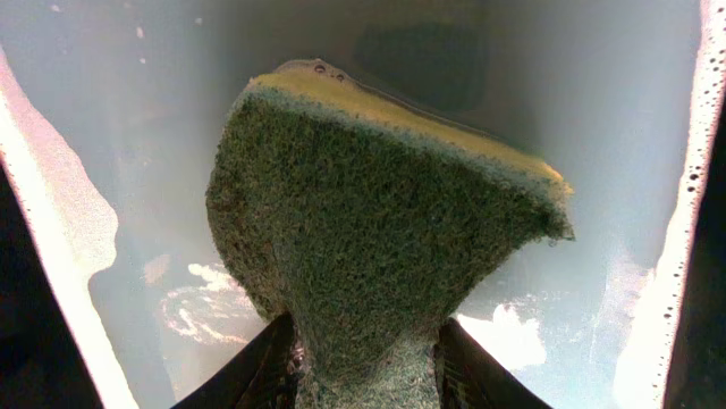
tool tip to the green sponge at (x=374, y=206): 4.1 cm
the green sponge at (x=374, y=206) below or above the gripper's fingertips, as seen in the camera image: above
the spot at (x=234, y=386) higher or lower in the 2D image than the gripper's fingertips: lower
